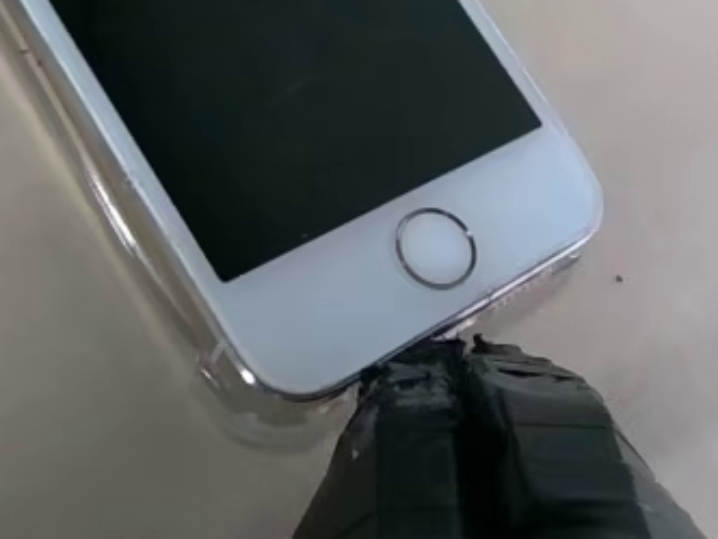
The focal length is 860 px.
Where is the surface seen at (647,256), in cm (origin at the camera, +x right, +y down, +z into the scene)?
(4.4, -0.2, 13.0)

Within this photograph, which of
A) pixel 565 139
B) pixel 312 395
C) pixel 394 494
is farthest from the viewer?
pixel 565 139

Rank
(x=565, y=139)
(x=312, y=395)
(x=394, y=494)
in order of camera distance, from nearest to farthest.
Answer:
(x=394, y=494) < (x=312, y=395) < (x=565, y=139)

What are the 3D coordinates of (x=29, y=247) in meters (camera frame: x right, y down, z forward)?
(-0.038, -0.002, 0.098)

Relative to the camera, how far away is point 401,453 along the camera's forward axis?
7.1cm

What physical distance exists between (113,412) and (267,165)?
3.3 centimetres

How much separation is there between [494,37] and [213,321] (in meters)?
0.06

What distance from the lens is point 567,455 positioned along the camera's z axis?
0.07 m

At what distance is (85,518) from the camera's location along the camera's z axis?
0.09 metres

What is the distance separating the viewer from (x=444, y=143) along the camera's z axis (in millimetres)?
109

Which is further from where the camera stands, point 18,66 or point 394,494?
point 18,66

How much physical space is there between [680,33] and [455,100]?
2.39 inches

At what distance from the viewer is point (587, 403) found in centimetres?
7.6

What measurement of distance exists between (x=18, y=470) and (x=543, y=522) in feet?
0.19

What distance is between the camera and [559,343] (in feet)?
0.39

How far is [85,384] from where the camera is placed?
0.10 m

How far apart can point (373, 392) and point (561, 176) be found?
4.6cm

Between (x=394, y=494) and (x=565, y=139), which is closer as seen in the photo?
(x=394, y=494)

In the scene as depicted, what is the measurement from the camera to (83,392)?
9.5 cm

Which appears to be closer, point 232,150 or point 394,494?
point 394,494

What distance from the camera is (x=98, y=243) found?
0.330 ft

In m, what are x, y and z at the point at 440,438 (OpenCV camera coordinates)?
(0.007, 0.015, 0.074)
